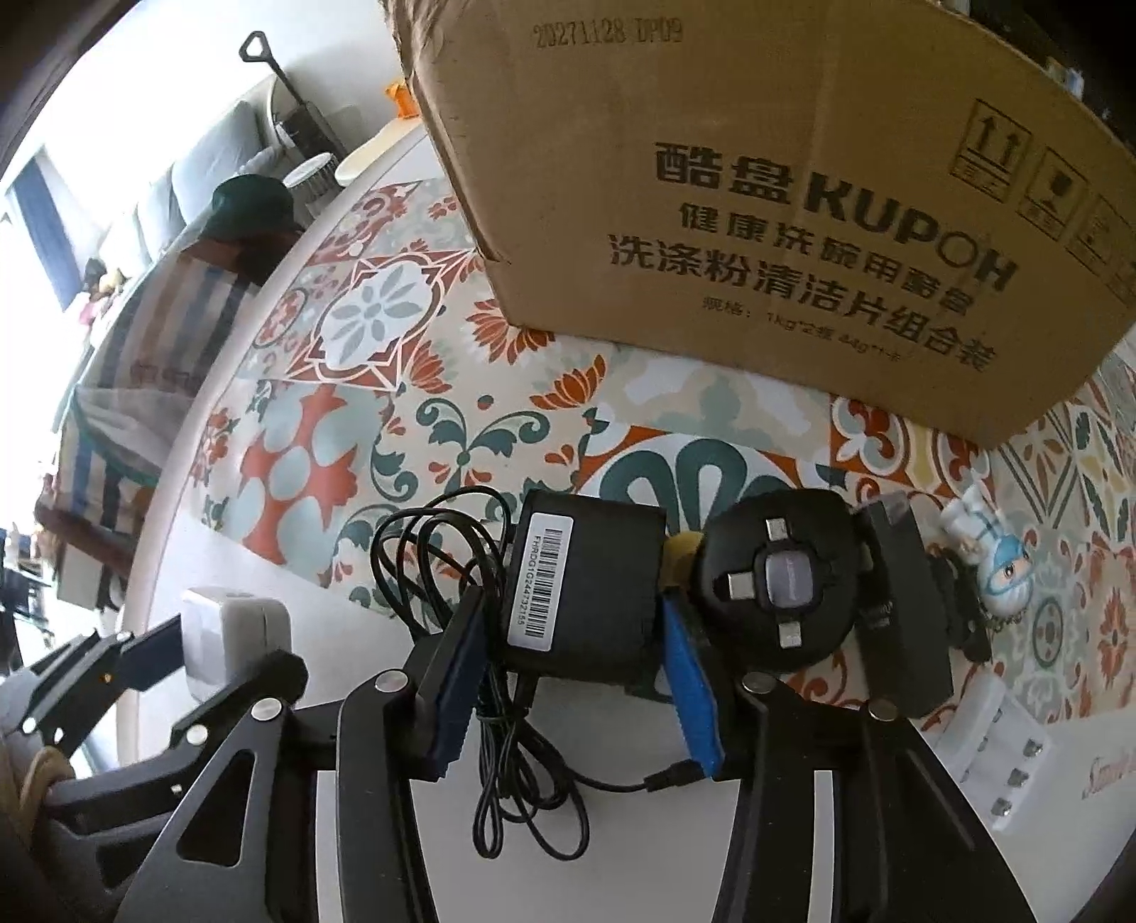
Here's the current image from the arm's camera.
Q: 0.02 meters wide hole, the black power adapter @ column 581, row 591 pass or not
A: No
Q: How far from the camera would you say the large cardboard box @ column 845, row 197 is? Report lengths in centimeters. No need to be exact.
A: Somewhere near 7 centimeters.
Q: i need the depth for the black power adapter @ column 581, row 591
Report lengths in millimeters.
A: 111 millimeters, roughly.
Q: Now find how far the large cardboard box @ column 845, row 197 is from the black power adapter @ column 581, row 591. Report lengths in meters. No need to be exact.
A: Just about 0.12 meters.
